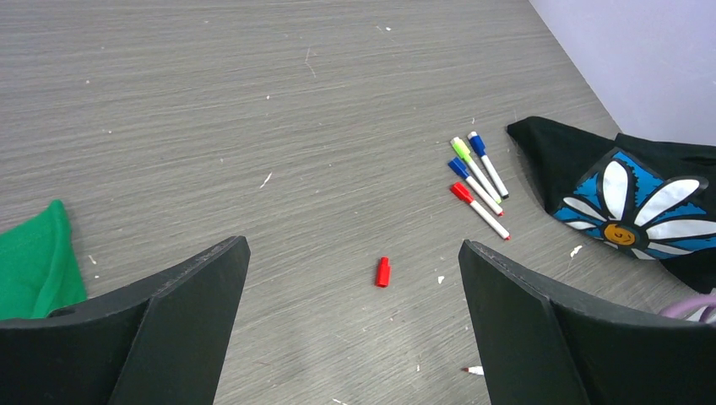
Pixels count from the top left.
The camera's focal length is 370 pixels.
(1) Estimate the straight-line distance from the gripper tips to the white pen seen at x=475, y=141. Report lengths in centimeters.
Solution: 44.7 cm
(2) Please tell me the depth of the red pen cap seen at x=461, y=191 as seen from the camera. Report lengths in centimeters.
Solution: 49.7 cm
(3) For the next grasp on the red pen cap seen at x=461, y=191, shift left or shift right?
Solution: right
